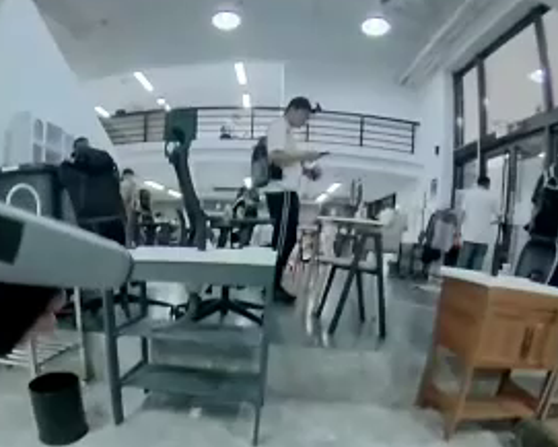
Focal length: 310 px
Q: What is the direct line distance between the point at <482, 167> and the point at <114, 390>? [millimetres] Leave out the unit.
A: 6447
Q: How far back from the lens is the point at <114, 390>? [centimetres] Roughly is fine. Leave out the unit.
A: 107
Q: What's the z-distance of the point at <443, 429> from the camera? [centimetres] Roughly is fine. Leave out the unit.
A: 123
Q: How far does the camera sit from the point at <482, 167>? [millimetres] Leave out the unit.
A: 5422
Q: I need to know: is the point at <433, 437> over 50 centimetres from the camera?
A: yes
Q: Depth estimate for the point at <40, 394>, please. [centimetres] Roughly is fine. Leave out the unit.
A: 81
